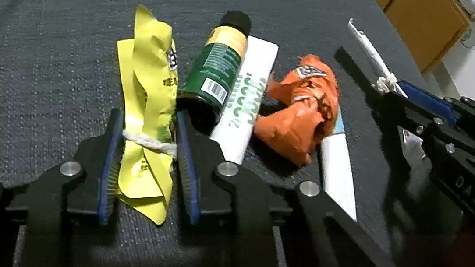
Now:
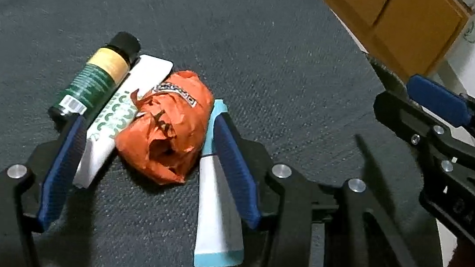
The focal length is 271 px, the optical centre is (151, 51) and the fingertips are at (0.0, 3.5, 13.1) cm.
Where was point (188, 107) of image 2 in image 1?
[334, 90]
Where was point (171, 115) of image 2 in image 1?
[330, 98]
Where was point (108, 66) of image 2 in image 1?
[237, 47]
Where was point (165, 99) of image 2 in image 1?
[318, 81]
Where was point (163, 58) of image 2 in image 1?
[268, 41]
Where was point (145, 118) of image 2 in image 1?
[311, 101]
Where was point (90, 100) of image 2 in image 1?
[228, 83]
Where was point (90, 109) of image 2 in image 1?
[228, 94]
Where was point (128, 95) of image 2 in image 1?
[253, 77]
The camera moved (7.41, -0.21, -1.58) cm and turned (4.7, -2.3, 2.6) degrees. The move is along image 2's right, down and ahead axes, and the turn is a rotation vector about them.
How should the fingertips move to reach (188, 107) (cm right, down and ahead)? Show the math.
In image 1: (334, 90)
Lens distortion: too large to triangulate
Depth by eye ≈ 11.7 cm
Right of the camera = (x − centre x) × depth / focal length = (188 − 151) × 11.7 / 271 = 1.6 cm
Down from the camera = (y − centre y) × depth / focal length = (107 − 51) × 11.7 / 271 = 2.4 cm
From the fingertips = (right, down, depth) − fingertips = (1.6, 2.4, 11.7) − (0.0, 3.5, 13.1) = (1.6, -1.1, -1.4) cm
Would the fingertips close on that exact spot? maybe
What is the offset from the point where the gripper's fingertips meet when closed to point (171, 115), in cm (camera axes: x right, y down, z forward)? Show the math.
In image 1: (330, 98)
Lens distortion: too large to triangulate
Depth by eye ≈ 11.0 cm
Right of the camera = (x − centre x) × depth / focal length = (171 − 151) × 11.0 / 271 = 0.8 cm
Down from the camera = (y − centre y) × depth / focal length = (115 − 51) × 11.0 / 271 = 2.6 cm
From the fingertips = (right, down, depth) − fingertips = (0.8, 2.6, 11.0) − (0.0, 3.5, 13.1) = (0.8, -0.9, -2.1) cm
Would the fingertips close on that exact spot? maybe
